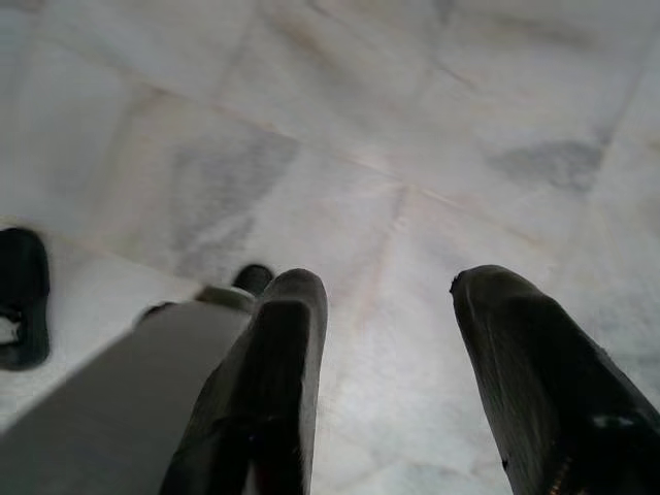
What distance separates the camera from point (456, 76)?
2.171 ft

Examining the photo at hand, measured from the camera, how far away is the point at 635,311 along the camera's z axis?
676 mm

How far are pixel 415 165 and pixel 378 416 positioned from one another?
1.286ft

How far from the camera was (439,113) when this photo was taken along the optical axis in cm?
65.4

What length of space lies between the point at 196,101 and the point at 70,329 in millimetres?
385

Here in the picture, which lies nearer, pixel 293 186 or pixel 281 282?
pixel 281 282

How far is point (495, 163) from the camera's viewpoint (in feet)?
2.16

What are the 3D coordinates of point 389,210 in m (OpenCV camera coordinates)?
(0.090, -0.047, 0.642)

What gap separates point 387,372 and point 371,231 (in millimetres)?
220

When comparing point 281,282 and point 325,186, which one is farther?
point 325,186

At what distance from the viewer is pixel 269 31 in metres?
0.63

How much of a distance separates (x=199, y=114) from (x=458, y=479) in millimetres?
689

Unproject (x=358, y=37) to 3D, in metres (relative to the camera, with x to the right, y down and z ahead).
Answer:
(0.043, -0.315, 0.643)

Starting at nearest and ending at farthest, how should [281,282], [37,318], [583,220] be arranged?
[281,282]
[37,318]
[583,220]

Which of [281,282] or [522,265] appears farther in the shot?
[522,265]

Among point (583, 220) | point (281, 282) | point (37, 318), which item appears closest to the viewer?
point (281, 282)

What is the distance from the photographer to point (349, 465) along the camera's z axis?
2.113 feet

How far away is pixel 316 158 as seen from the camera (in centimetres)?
63.4

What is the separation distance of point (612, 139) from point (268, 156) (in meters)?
0.58

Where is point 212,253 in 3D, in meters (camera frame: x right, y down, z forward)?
(-0.176, 0.018, 0.625)

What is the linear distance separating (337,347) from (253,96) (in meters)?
0.40

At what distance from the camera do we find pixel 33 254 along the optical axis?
1.965 feet

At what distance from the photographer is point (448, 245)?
649 mm
